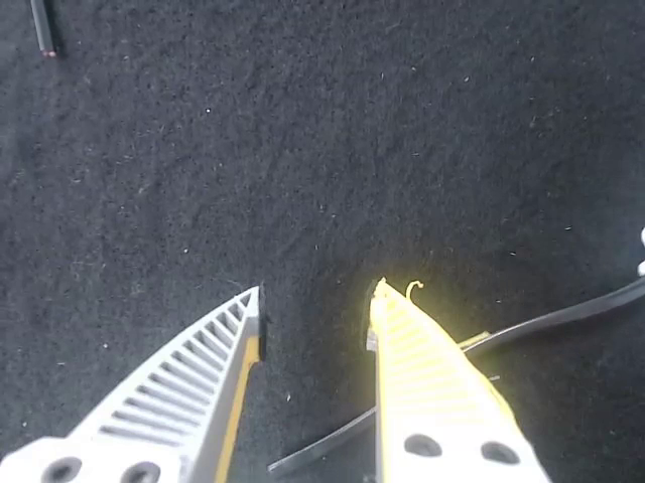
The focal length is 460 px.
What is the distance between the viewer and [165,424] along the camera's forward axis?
0.077 meters

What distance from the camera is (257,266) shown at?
0.156m

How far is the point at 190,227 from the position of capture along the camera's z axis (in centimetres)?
15.9

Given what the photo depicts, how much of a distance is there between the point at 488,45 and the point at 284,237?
0.324 ft

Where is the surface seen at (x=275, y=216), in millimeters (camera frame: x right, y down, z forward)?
(-12, -6, 158)

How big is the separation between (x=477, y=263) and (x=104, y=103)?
0.144 meters

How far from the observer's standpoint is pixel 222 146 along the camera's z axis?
0.163 metres

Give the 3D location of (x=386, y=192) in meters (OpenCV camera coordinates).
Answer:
(0.026, -0.015, 0.156)

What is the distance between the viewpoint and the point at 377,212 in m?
0.156

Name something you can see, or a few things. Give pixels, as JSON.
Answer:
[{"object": "black cable", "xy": [564, 317]}]

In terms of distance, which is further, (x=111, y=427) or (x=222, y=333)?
(x=222, y=333)

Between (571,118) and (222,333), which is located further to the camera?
(571,118)

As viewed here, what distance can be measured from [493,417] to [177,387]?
0.188ft

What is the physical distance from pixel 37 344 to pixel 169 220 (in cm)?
6.1

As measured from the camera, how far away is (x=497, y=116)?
0.158 meters

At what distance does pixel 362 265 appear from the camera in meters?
0.153

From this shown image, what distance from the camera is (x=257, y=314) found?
108 mm

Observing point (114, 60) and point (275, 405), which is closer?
point (275, 405)
